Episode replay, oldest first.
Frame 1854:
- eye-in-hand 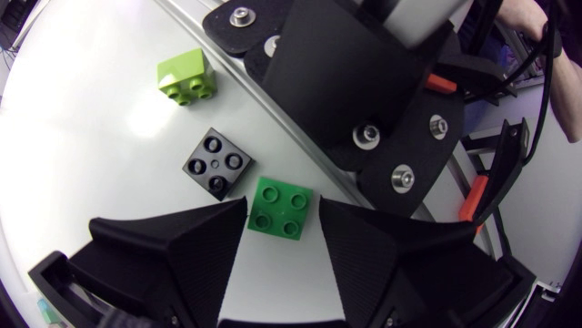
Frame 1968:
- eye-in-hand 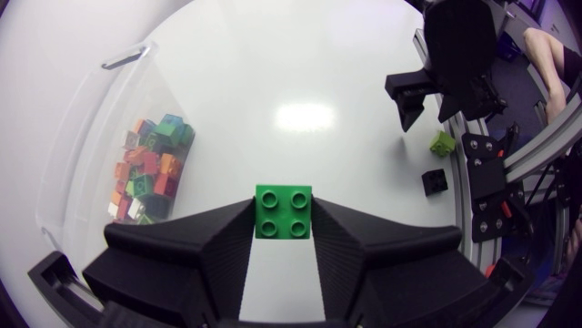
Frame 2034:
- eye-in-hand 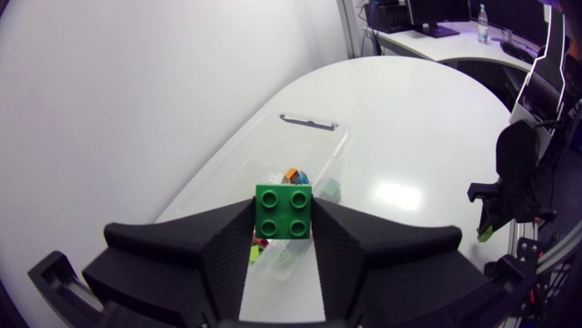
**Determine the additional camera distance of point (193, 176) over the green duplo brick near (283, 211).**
54.6cm

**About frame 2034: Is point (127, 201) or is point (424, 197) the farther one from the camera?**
point (127, 201)

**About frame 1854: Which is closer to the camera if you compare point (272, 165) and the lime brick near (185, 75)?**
the lime brick near (185, 75)

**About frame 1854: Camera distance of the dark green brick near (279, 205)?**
11.3cm

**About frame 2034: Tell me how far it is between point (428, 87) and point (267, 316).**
82.2cm

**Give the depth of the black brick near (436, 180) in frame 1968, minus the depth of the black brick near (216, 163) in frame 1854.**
10.7cm

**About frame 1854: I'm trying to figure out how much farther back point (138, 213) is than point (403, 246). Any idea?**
8.6cm

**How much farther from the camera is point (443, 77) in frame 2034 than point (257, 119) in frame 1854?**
46.2cm

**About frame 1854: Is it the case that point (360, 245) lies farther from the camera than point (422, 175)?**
nope

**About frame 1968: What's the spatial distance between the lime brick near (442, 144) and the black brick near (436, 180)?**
5.4cm

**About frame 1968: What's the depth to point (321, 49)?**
37.8cm

